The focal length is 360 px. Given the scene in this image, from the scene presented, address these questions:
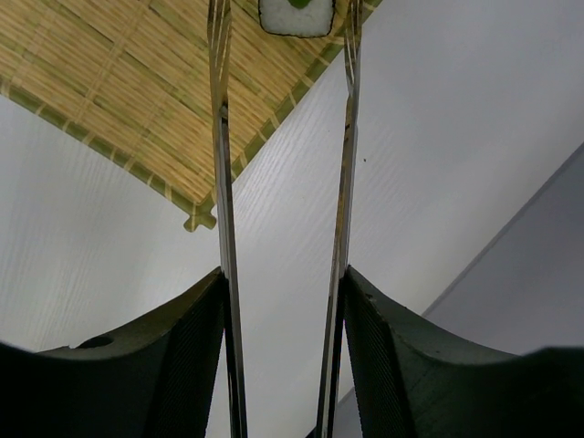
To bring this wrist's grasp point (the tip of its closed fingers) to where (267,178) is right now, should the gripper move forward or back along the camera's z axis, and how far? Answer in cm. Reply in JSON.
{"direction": "forward", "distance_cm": 12.2}

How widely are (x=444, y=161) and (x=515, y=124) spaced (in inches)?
2.26

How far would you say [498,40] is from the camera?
23.6cm

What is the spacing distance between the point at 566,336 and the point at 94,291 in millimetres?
392

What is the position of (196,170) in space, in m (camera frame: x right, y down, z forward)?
(-0.067, -0.036, 0.250)

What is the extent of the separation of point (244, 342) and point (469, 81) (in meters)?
0.303

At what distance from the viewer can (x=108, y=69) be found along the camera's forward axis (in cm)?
21.8

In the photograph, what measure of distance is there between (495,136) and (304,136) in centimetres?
14.8

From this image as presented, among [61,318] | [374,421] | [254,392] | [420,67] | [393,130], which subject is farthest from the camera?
[254,392]

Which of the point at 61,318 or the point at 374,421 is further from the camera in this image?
the point at 61,318

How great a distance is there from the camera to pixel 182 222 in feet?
0.932

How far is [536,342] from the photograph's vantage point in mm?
296

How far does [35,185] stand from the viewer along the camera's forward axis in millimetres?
257

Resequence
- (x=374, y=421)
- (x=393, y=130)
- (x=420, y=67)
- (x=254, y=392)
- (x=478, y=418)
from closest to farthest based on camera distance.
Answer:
1. (x=478, y=418)
2. (x=374, y=421)
3. (x=420, y=67)
4. (x=393, y=130)
5. (x=254, y=392)

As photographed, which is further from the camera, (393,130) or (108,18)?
(393,130)

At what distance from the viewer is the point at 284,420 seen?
1.464ft

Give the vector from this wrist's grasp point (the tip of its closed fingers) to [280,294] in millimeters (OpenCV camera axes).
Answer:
(-7, 47, 185)

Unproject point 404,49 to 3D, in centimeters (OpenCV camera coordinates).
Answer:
(7.4, -11.3, 23.3)

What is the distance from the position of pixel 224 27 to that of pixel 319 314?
0.259 metres

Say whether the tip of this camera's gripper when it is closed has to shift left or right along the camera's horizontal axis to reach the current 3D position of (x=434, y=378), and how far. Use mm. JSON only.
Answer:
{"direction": "right", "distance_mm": 25}

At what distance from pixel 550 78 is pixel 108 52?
299 mm

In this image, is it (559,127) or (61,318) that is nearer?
(559,127)

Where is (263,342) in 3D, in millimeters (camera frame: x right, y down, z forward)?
(-29, 124, 366)

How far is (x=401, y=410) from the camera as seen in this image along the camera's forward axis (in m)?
0.069

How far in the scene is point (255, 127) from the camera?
243 mm

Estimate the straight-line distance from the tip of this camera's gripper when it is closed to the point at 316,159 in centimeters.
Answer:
13.7

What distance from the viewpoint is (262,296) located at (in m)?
0.333
